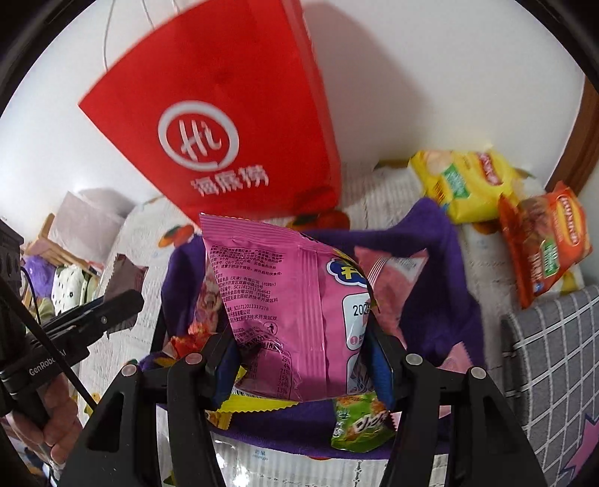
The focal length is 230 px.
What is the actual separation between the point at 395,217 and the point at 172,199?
11.50 inches

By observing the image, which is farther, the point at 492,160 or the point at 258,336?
the point at 492,160

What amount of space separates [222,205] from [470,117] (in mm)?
371

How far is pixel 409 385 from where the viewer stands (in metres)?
0.066

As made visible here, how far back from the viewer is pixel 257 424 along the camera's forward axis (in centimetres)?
17.1

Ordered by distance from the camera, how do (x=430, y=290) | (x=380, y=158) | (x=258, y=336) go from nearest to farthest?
(x=258, y=336) → (x=430, y=290) → (x=380, y=158)

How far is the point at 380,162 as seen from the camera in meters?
0.318

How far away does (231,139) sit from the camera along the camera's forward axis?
0.180 metres

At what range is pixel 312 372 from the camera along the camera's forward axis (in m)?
0.090

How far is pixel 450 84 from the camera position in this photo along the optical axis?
0.617ft

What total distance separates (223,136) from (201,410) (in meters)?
0.200

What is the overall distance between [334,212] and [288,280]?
0.684ft

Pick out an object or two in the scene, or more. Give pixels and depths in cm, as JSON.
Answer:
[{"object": "pink packet", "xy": [288, 311], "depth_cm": 9.6}, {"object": "green packet", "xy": [359, 423], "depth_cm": 12.6}]

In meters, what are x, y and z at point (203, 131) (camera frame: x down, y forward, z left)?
(-0.110, 0.170, 0.090)

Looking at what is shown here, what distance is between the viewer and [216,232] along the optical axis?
0.103 meters

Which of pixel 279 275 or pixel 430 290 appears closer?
pixel 279 275

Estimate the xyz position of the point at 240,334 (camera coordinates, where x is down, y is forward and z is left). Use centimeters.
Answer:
(3.4, 9.3, 2.8)

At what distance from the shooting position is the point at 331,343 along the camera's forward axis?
0.092 metres
